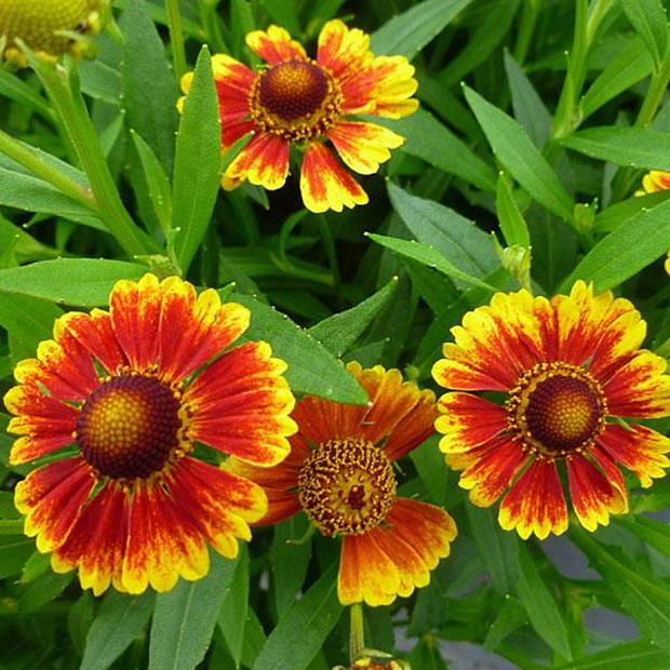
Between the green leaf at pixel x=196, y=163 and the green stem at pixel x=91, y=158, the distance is 22 mm.
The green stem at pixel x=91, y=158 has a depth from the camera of 269 mm.
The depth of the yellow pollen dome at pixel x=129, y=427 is 254 mm.
